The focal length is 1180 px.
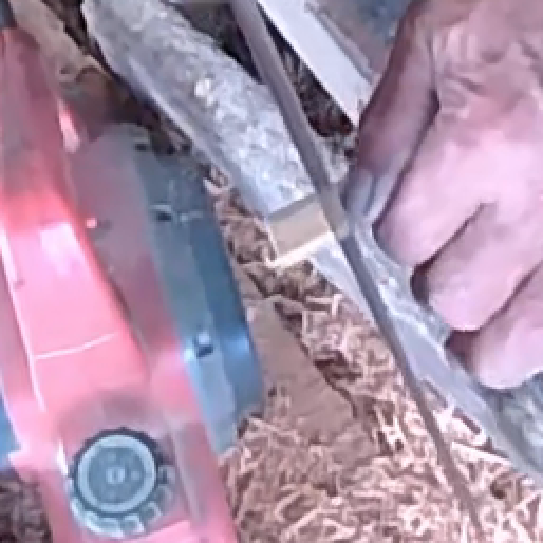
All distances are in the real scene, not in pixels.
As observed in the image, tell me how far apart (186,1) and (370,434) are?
0.223m

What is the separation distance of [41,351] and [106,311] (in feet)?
0.103

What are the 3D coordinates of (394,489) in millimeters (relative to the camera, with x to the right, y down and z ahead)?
(58, 103, 561)

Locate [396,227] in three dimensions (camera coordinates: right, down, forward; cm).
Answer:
(3.4, -1.2, 31.8)

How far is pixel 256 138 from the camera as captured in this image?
18.35 inches

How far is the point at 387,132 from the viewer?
12.56 inches

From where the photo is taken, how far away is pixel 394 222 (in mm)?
318

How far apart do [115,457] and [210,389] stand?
2.58 inches

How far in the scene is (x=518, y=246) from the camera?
0.307 meters

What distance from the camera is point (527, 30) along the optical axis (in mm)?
301

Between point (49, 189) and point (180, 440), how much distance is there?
0.442 feet

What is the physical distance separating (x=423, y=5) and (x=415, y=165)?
44mm

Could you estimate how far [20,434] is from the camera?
20.04 inches

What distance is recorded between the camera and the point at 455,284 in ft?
1.039

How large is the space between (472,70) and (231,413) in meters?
0.286

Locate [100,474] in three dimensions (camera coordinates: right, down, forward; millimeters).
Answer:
(-68, 80, 474)

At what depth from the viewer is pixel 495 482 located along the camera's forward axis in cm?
53.7

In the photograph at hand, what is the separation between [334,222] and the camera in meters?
0.331
